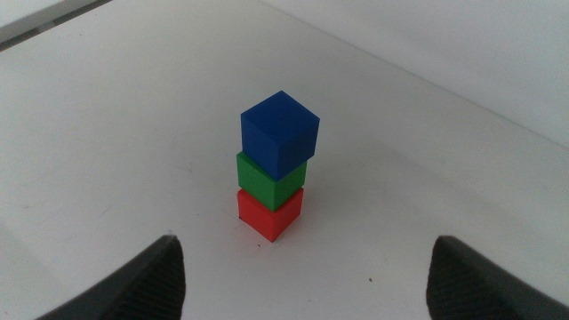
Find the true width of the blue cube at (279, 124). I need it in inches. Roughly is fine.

3

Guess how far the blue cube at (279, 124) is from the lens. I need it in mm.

335

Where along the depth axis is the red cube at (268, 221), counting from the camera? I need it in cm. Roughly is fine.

41

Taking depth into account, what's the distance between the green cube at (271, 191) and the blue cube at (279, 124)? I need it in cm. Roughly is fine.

7

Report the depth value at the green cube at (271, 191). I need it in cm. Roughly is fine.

37

